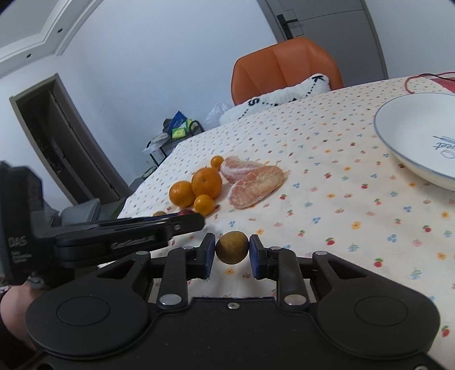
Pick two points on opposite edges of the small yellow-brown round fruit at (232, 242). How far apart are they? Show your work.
True span ≈ 2.1 cm
Edges: (232, 231), (232, 264)
Span in the image = 264 − 231 = 33 px
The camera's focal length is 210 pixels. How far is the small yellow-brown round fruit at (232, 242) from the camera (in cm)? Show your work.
Depth = focal length × true span ÷ span in the image = 210 × 2.1 ÷ 33 = 13.4 cm
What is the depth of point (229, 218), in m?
0.237
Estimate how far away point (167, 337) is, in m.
0.041
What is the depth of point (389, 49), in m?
1.033
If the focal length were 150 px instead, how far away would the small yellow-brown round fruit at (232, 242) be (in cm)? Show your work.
Depth = focal length × true span ÷ span in the image = 150 × 2.1 ÷ 33 = 9.5 cm
